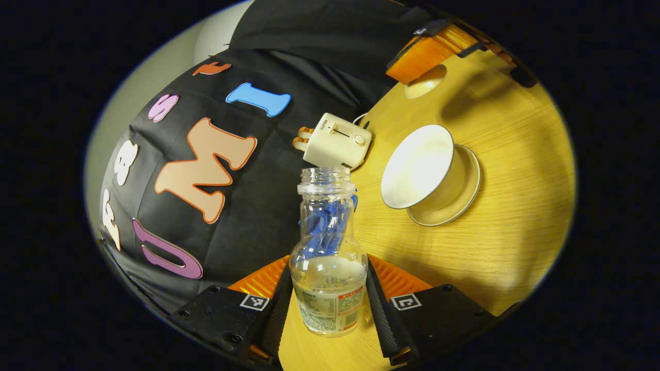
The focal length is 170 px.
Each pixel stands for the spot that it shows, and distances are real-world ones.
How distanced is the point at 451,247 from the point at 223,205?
1.822 feet

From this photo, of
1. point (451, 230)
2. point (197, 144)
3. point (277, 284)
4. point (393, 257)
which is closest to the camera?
point (277, 284)

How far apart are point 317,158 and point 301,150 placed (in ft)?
0.27

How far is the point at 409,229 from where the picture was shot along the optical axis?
188 mm

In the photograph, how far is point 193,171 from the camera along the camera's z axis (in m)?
0.40

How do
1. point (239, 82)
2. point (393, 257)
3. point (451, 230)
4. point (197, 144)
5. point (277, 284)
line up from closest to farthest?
point (277, 284) → point (451, 230) → point (393, 257) → point (197, 144) → point (239, 82)

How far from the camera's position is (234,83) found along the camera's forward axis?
0.49 metres

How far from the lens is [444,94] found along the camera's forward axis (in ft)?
0.63

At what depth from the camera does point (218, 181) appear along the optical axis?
1.440ft

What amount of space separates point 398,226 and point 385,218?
0.04 meters

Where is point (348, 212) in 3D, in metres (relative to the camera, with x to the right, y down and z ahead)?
(0.012, 0.018, 0.107)

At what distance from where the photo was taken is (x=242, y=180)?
475 mm

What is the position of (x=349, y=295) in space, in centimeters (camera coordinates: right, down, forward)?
(1.3, 8.5, 9.2)

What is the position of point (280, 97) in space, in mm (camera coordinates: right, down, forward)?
(-205, -422, 558)

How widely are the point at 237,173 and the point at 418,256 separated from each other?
530mm

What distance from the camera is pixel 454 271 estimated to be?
0.10m

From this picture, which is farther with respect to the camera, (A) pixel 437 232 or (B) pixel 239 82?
(B) pixel 239 82

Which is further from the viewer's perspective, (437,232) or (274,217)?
(274,217)

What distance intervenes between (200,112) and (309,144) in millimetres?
506

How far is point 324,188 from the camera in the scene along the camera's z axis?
0.10m

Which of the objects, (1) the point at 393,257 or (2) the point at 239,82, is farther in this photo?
(2) the point at 239,82

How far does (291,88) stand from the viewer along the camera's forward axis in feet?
1.90

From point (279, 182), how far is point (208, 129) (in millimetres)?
358
